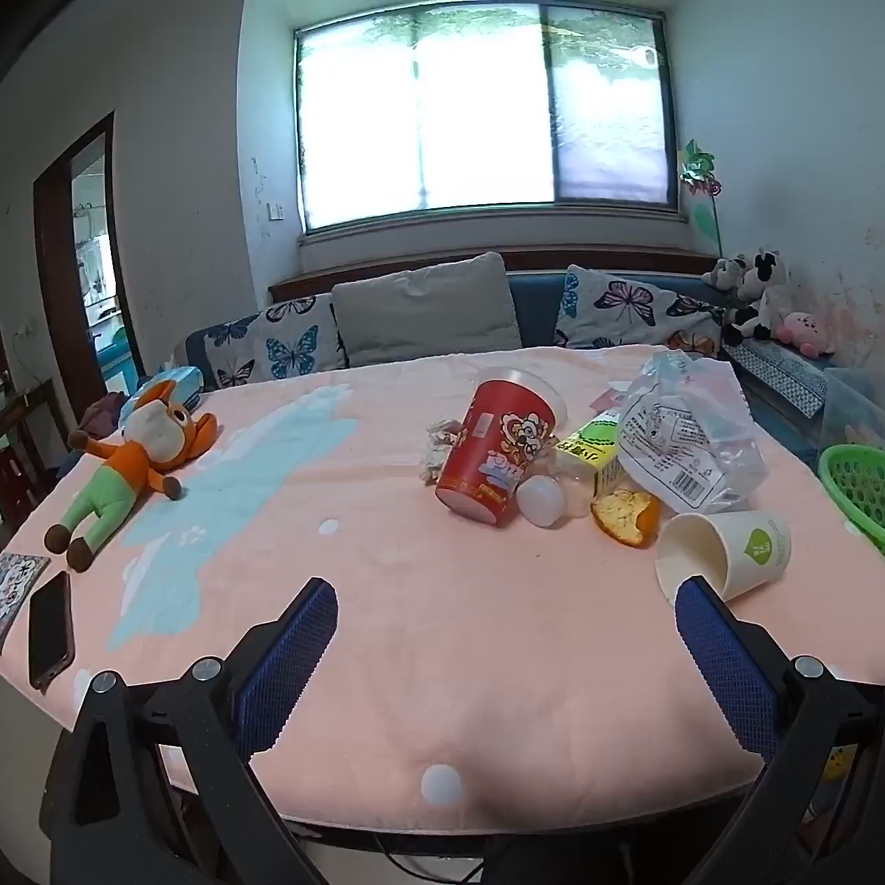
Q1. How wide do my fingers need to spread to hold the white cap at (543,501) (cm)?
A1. I'd put it at 4.0cm.

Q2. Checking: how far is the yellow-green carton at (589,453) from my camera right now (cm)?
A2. Estimated at 35.3cm.

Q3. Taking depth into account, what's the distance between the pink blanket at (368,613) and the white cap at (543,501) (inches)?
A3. About 6.2in apart.

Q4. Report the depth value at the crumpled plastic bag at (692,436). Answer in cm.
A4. About 29.2cm.

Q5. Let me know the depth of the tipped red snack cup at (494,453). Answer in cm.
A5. 32.4cm, roughly.

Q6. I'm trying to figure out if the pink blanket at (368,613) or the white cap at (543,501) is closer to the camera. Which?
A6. The pink blanket is the nearer one.

